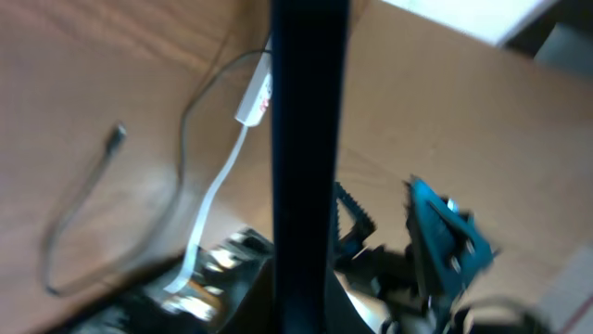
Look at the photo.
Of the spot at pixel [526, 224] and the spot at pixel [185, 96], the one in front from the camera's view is the spot at pixel [185, 96].
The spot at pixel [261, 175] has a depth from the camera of 86 centimeters.
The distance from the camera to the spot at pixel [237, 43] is 44 centimeters.
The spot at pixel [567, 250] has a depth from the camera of 73 centimeters.
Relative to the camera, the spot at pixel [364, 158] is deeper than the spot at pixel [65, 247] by 56 centimeters.
